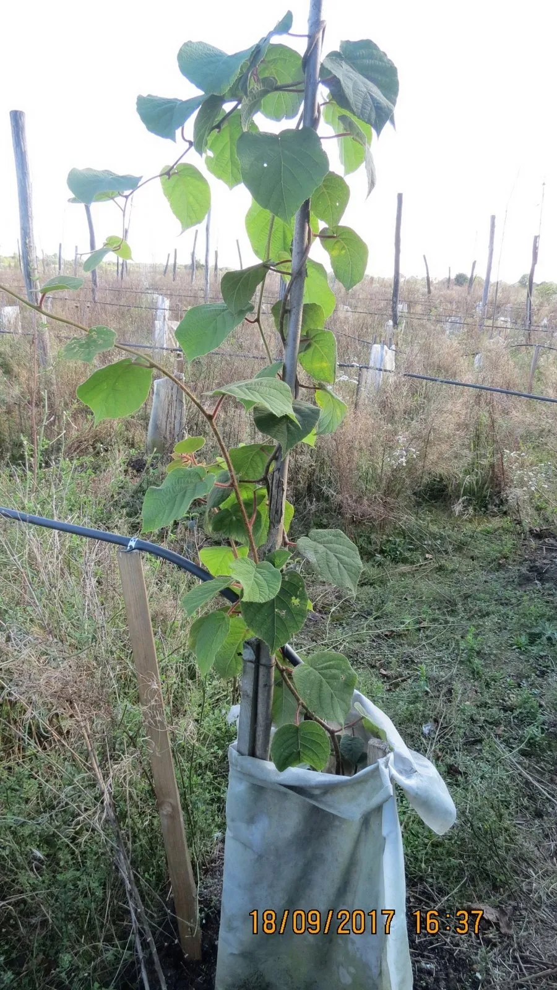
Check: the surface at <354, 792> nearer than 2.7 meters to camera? yes
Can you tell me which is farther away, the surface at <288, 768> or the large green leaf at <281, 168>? the surface at <288, 768>
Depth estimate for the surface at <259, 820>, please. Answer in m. 1.191 meters
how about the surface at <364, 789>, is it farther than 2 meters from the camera no
